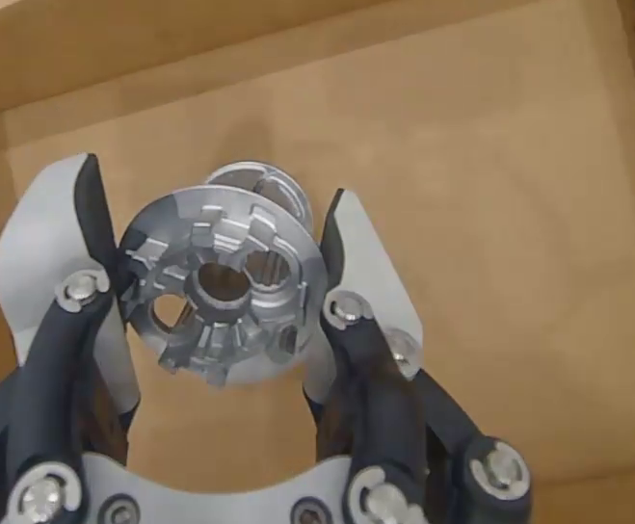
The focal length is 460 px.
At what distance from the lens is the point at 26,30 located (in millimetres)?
133

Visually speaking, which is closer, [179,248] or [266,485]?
[179,248]

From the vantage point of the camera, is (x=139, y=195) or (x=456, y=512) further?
(x=139, y=195)

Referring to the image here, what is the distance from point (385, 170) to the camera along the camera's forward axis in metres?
0.20

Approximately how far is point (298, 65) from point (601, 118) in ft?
0.39

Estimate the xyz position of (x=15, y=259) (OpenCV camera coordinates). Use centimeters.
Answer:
(-6.5, 0.1, 8.9)

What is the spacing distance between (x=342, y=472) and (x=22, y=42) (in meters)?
0.17

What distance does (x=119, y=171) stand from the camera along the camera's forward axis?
19.3 centimetres

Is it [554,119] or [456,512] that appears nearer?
[456,512]

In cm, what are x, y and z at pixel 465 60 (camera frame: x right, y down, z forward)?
(6.0, -8.1, 19.7)

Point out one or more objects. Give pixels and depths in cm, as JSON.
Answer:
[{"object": "gear", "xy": [218, 293], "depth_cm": 12.8}]

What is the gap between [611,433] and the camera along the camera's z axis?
0.22 meters

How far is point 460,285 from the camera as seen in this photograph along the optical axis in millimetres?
208

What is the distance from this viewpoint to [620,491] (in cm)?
21.2

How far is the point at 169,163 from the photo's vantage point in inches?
7.64

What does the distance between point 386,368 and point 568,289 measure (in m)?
0.15

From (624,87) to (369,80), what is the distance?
97mm

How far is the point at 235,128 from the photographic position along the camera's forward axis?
0.19 metres
